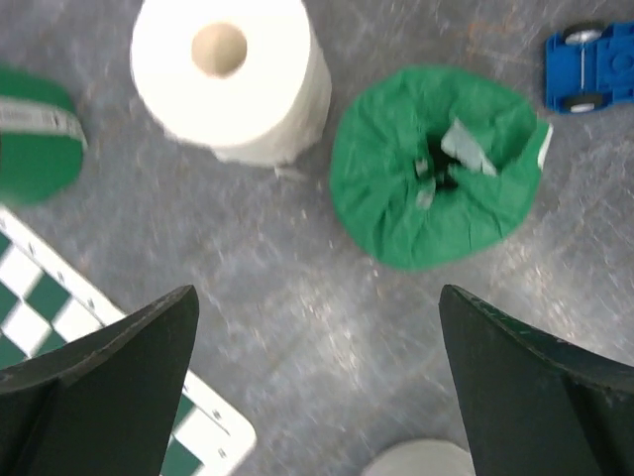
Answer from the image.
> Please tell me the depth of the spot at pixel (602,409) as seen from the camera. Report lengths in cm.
6.2 centimetres
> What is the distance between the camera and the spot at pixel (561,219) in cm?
32.5 centimetres
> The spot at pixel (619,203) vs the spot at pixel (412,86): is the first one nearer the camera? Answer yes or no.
No
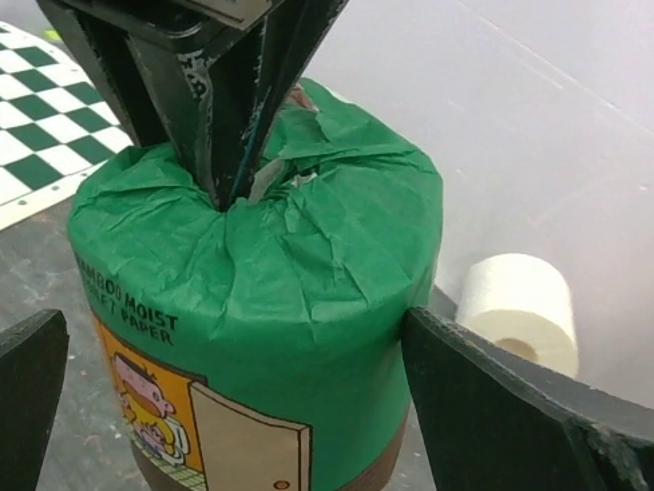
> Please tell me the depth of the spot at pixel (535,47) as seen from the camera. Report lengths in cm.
59.4 centimetres
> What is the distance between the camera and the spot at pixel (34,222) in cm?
41.6 centimetres
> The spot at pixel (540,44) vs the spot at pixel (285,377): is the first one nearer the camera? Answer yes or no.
No
